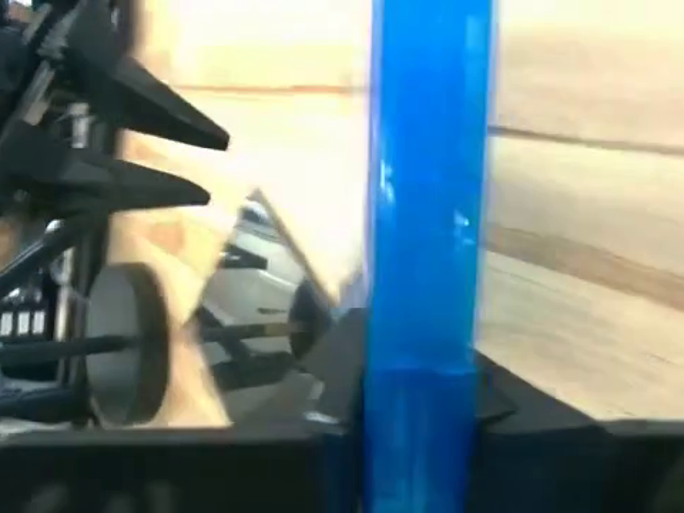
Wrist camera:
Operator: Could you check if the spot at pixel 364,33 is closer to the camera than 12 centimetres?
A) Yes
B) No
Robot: B
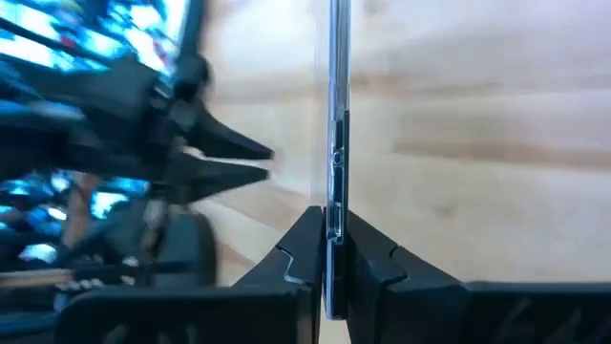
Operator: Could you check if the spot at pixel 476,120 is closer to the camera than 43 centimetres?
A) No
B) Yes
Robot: B
